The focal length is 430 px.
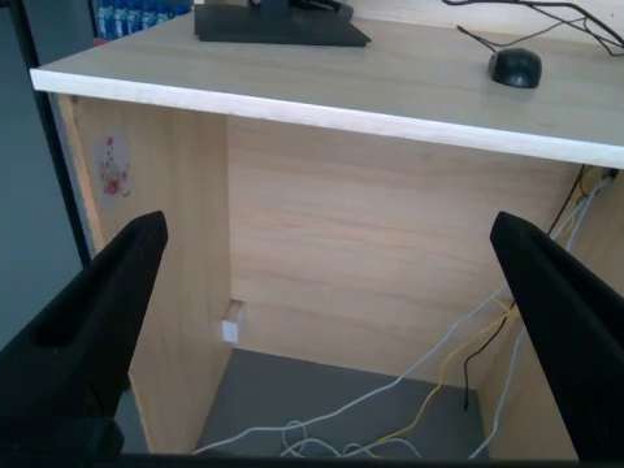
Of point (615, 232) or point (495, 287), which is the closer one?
point (615, 232)

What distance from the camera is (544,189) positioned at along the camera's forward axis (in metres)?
0.838

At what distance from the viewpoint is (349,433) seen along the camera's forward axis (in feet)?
3.538

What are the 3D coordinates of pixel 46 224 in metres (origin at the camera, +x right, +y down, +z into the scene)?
(-1.027, -0.037, 1.583)

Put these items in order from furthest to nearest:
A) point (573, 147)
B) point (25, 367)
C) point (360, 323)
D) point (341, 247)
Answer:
point (360, 323) → point (341, 247) → point (573, 147) → point (25, 367)

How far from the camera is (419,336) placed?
1108 mm

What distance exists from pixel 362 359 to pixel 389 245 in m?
0.405

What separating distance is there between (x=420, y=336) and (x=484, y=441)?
312 mm

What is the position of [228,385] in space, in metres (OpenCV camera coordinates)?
(-0.234, 0.419, 1.147)

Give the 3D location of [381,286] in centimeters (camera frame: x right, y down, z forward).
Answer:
(16.7, 13.0, 103.6)

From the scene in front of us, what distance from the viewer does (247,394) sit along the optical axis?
113.4 cm

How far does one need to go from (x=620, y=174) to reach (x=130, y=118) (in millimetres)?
788

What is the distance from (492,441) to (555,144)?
0.972m

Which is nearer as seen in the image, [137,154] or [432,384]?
[137,154]

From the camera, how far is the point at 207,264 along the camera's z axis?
0.855 m

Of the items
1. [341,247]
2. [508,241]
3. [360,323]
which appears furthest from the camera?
[360,323]

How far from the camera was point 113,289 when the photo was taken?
93 mm

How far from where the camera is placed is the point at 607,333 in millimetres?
85

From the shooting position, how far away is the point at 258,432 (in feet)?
3.476

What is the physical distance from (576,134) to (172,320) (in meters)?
0.622

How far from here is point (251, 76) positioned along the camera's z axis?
1.331ft

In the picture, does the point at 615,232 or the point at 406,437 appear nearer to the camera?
the point at 615,232

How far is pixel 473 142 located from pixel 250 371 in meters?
1.003
